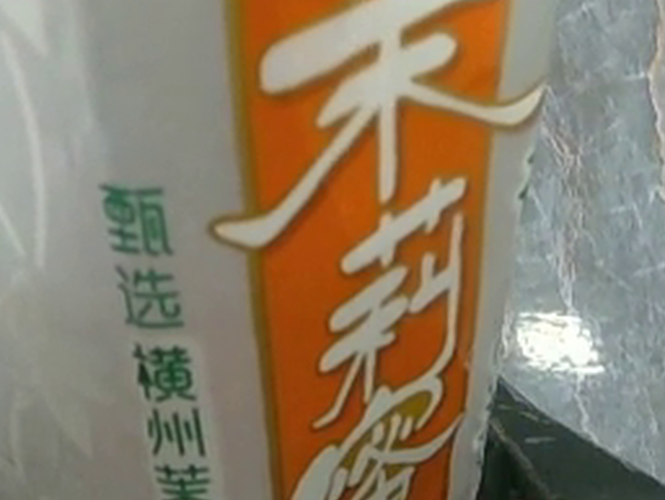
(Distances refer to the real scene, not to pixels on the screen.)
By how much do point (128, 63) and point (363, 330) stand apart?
0.98 inches

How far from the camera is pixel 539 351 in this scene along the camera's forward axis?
384mm

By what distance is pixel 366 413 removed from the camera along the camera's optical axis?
0.236ft

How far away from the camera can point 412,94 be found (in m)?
0.058

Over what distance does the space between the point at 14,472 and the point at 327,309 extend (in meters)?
0.030

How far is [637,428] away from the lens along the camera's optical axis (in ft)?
1.241

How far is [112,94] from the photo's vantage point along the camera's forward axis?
52 mm

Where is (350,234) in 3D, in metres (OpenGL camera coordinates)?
(0.001, 0.001, -0.062)

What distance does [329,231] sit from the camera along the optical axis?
61mm

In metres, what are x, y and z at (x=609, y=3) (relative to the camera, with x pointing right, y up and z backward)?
(0.097, 0.087, -0.363)

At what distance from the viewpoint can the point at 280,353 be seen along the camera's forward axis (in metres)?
0.065

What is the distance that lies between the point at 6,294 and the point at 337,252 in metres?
0.021

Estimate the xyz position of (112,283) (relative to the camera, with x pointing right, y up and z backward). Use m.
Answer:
(-0.013, -0.002, -0.060)

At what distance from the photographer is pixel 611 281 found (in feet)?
1.228

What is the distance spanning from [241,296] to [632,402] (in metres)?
0.341

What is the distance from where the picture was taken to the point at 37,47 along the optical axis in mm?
51
